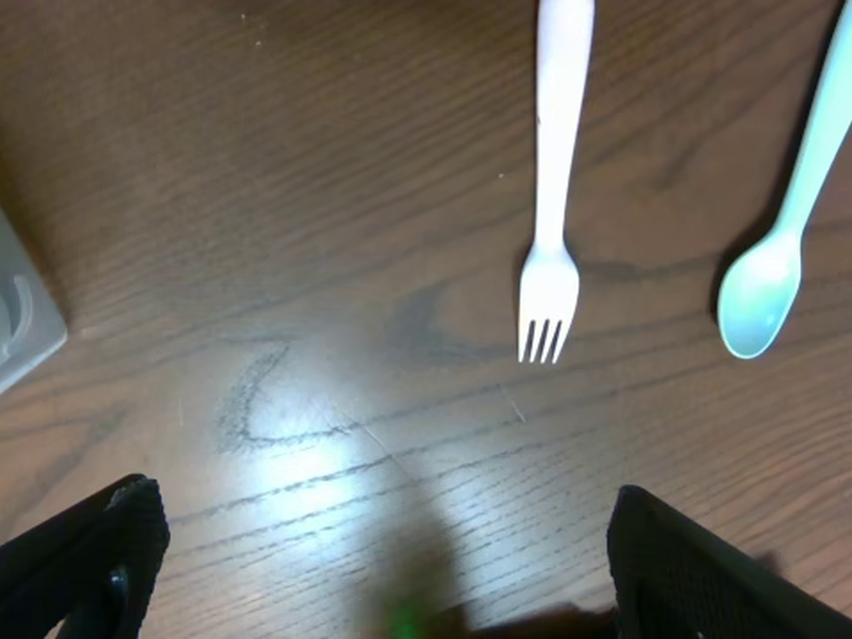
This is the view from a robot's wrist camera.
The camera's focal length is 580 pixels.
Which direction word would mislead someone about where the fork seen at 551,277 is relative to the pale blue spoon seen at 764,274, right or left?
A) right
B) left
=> A) right
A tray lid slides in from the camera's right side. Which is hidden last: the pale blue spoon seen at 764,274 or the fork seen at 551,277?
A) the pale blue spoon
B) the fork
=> B) the fork
